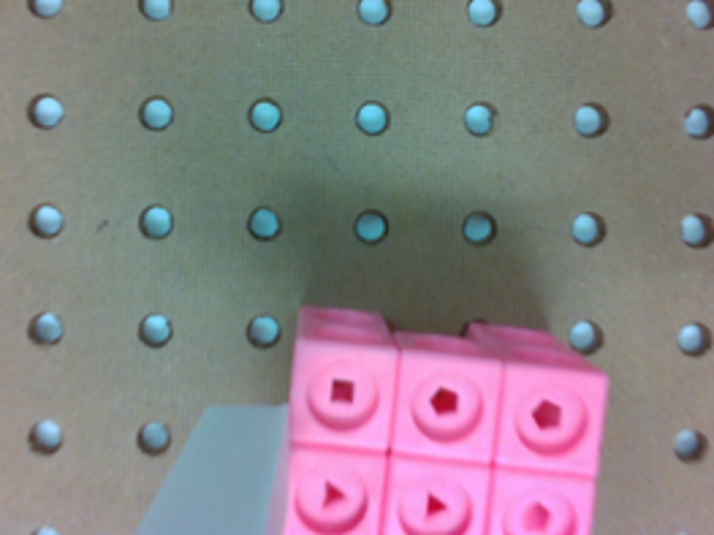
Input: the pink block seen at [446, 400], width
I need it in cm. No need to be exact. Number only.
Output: 2
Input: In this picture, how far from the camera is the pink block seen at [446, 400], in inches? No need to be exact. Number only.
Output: 6
